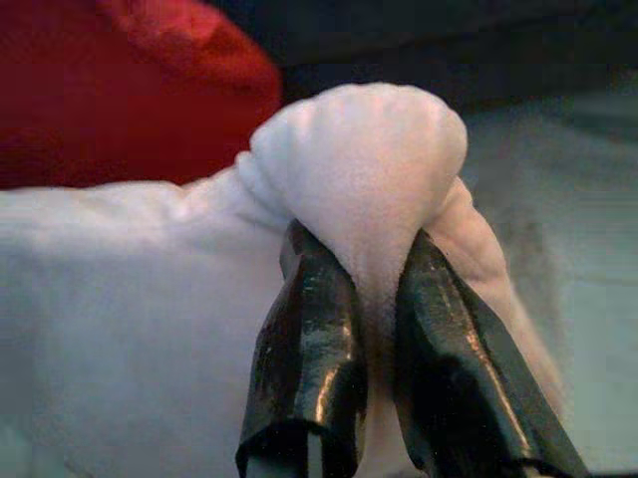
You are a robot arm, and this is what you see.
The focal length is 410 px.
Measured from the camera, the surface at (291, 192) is 9 cm away.
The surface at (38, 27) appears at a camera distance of 25 cm.
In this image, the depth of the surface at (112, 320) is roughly 14 cm.
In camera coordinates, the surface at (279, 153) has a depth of 10 cm.
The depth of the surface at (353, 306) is 6 cm.
